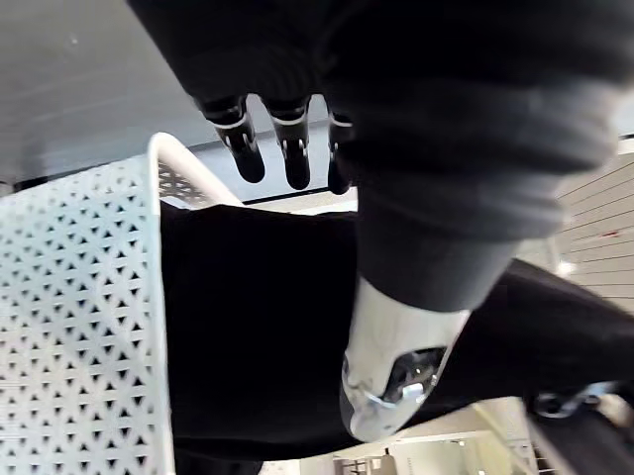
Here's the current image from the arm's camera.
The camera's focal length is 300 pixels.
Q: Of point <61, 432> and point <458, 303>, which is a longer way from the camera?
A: point <61, 432>
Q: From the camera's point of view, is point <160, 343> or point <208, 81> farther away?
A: point <160, 343>
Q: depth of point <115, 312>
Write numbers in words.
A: eleven centimetres
